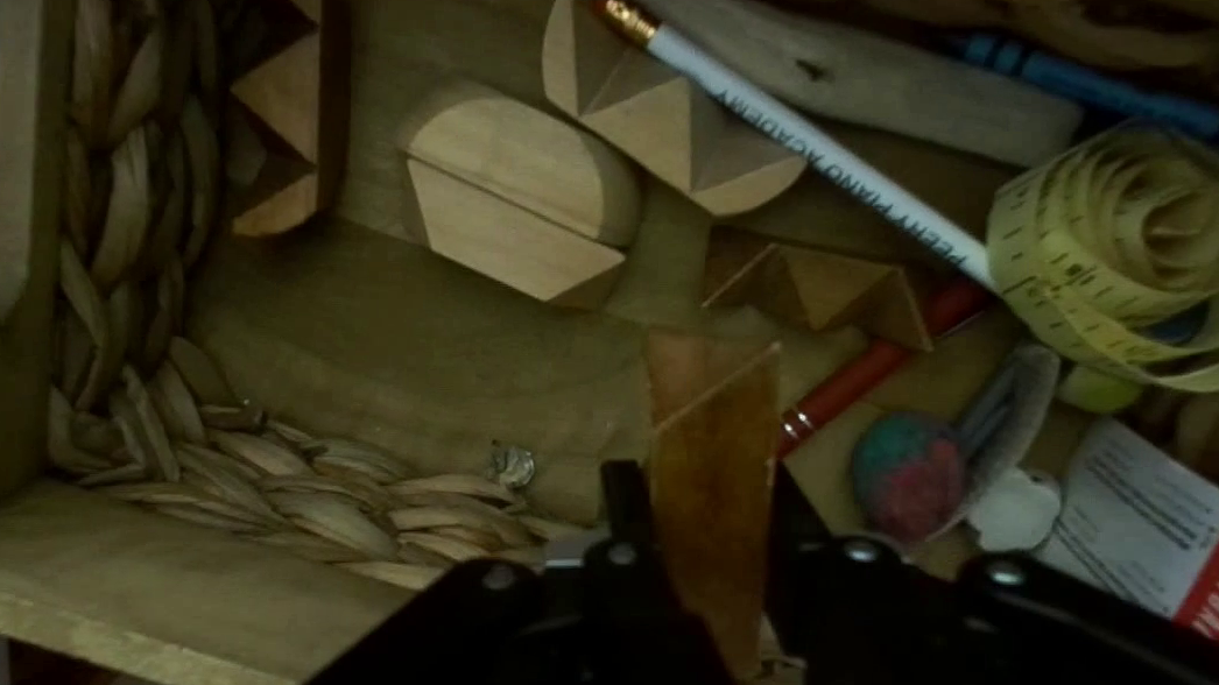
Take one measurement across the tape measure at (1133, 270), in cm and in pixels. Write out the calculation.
True size ≈ 5.6 cm
Opposite edges: (1123, 378), (1147, 127)
Size in the image = √((1147 - 1123)² + (378 - 127)²) = 252 px
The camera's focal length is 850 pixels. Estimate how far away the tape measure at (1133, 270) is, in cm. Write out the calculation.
Depth = focal length × true size / size in the image = 850 × 5.6 / 252 = 18.9 cm
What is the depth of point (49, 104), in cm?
17.5
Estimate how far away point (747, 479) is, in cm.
15.1
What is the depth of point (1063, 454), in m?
0.24
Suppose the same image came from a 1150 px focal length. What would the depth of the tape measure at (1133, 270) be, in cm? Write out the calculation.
Depth = focal length × true size / size in the image = 1150 × 5.6 / 252 = 25.6 cm
